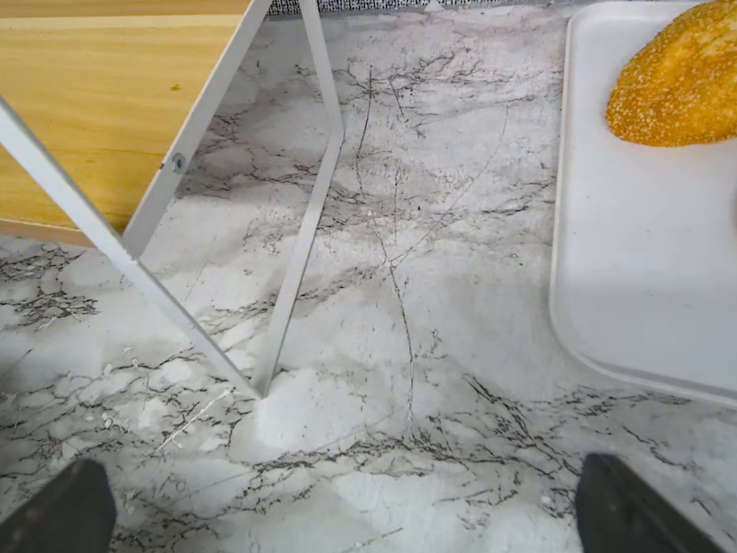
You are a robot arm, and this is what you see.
how far do the fingers have to go forward to get to the white tray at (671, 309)
In centimeters, please.

16.7

Need to know: does aligning with the white tray require a leftward move of the jaws? Return a boolean.

False

